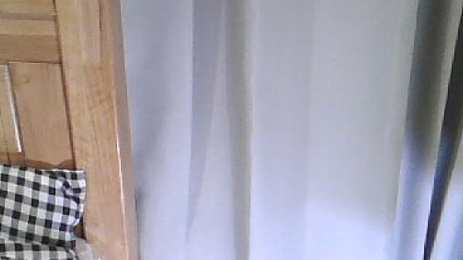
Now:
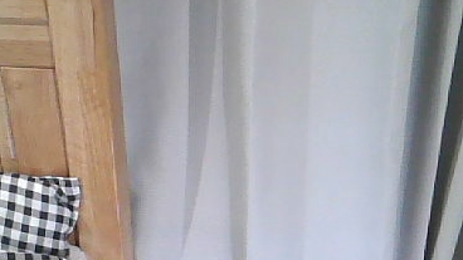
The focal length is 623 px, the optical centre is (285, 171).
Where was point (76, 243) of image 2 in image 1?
[81, 235]
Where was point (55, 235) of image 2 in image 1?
[62, 227]
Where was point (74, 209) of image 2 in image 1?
[80, 201]
